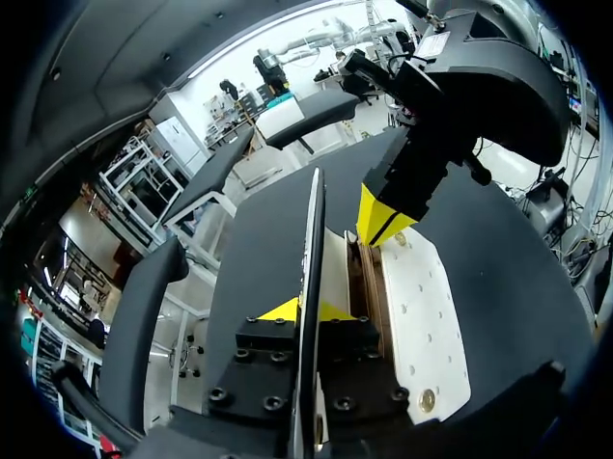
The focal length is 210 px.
<question>Length of the straight line joining the surface at (291, 191) and the surface at (213, 280)? Reply in plain English.</question>
<answer>85.8 cm or so.</answer>
<question>What's the camera depth reading for the surface at (213, 280)? Reply in plain English.</question>
<answer>It's roughly 114.4 cm from the lens.</answer>
<question>From the camera, how far is the surface at (277, 116)? Reply in plain English.</question>
<answer>125.4 cm.</answer>
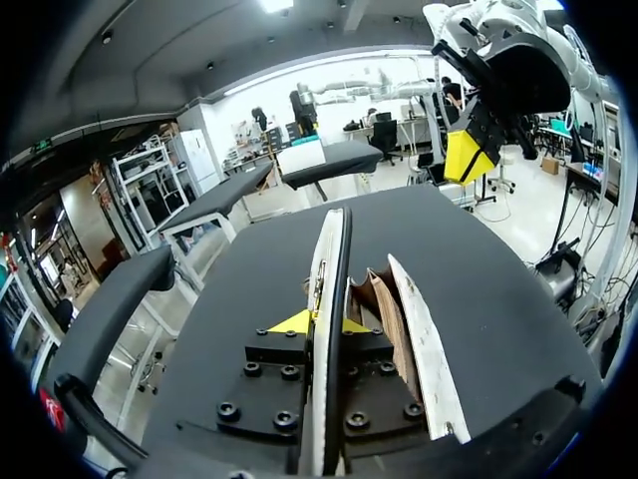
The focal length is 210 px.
<question>Length of the straight line joining the surface at (157, 302) and the surface at (377, 262)? Reply in plain English.</question>
<answer>257.0 cm or so.</answer>
<question>What's the camera depth reading for the surface at (162, 136)? Reply in plain English.</question>
<answer>It's roughly 296.9 cm from the lens.</answer>
<question>From the camera, how far is the surface at (157, 302)? Reply in plain English.</question>
<answer>183.4 cm.</answer>
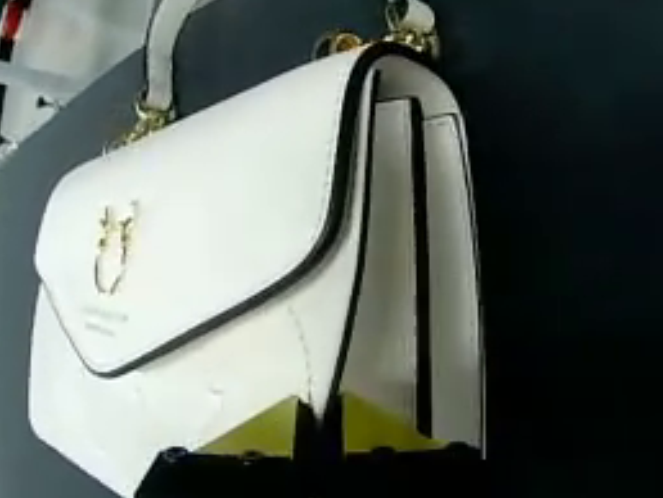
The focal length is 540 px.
<question>Length of the straight line joining the surface at (176, 47) and the surface at (620, 52)? Reply in plain English.</question>
<answer>22.8 cm or so.</answer>
<question>What's the camera depth reading for the surface at (443, 273)? Reply in plain English.</question>
<answer>It's roughly 13.7 cm from the lens.</answer>
<question>From the camera, how far is the surface at (620, 52)? Reply in plain English.</question>
<answer>12.9 cm.</answer>
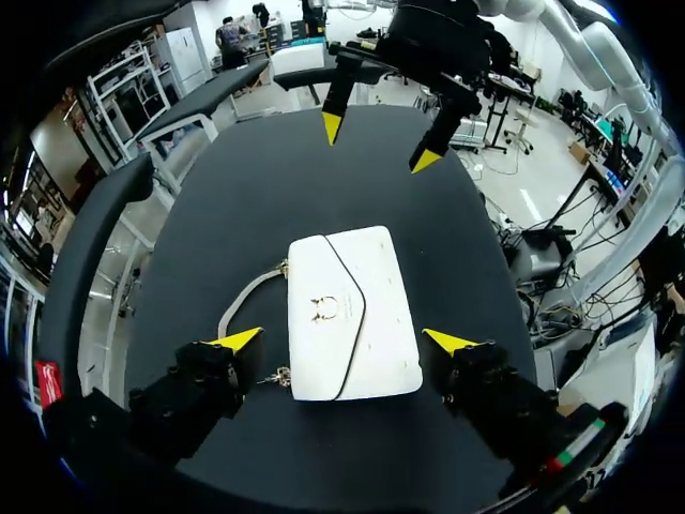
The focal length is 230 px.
<question>Length of the straight line joining the surface at (228, 220) and the surface at (421, 129)? Reply in plain English.</question>
<answer>53.0 cm or so.</answer>
<question>What's the camera depth reading for the surface at (421, 129)? Reply in plain English.</question>
<answer>It's roughly 52.5 cm from the lens.</answer>
<question>From the camera, how far is the surface at (181, 124)? Reply in plain English.</question>
<answer>94.9 cm.</answer>
